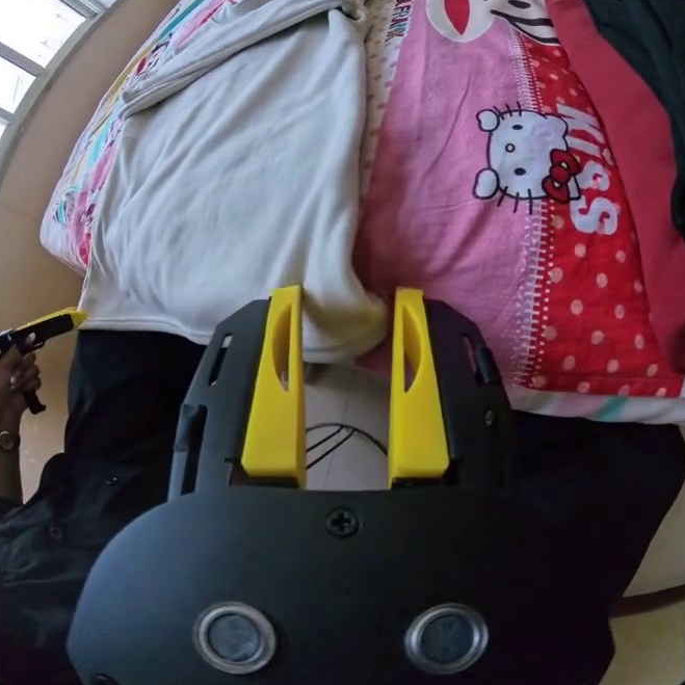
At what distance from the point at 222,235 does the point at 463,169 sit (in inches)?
9.45

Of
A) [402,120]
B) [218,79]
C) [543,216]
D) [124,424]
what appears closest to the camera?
[543,216]

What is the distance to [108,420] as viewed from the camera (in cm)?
41.2

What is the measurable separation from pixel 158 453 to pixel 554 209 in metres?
0.60

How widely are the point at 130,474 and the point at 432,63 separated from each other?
70.5 centimetres

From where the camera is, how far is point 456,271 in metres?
0.20

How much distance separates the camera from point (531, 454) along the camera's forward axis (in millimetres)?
253

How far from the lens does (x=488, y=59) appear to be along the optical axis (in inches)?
7.53

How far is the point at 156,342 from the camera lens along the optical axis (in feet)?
1.56

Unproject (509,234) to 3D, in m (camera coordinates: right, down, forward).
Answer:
(0.123, -0.075, 0.182)

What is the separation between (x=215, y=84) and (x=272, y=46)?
0.11 metres

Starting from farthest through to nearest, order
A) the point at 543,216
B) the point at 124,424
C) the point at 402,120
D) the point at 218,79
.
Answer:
the point at 124,424 → the point at 218,79 → the point at 402,120 → the point at 543,216

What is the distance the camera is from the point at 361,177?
0.742 ft

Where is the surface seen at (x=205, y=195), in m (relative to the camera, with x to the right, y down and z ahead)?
(-0.160, -0.164, 0.286)

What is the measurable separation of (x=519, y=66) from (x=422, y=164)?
0.18m

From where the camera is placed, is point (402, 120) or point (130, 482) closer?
point (402, 120)

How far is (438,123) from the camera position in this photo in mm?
207

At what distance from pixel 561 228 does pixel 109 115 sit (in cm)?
145.0

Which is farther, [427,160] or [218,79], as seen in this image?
[218,79]

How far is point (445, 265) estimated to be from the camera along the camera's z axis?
0.20m

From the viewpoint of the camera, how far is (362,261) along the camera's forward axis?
226 mm

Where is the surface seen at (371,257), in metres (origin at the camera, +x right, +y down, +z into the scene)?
(0.023, -0.067, 0.222)
